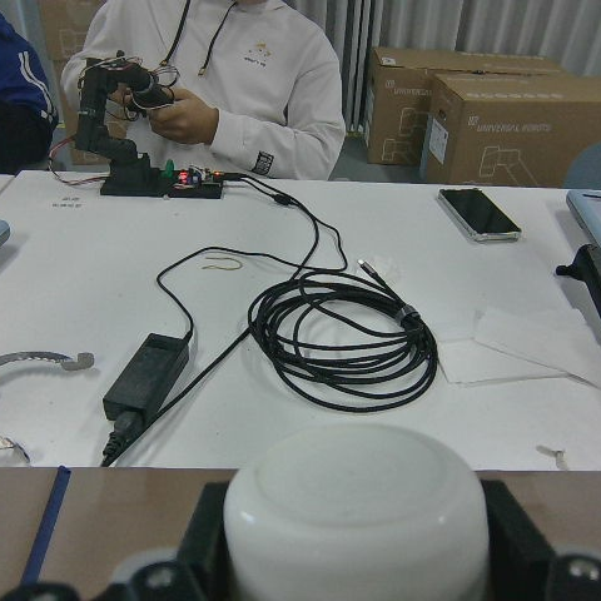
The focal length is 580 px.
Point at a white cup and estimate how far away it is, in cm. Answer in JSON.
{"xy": [352, 512], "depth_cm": 11.5}
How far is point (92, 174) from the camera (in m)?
1.008
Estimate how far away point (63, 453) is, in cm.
53.7
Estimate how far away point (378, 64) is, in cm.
264.3
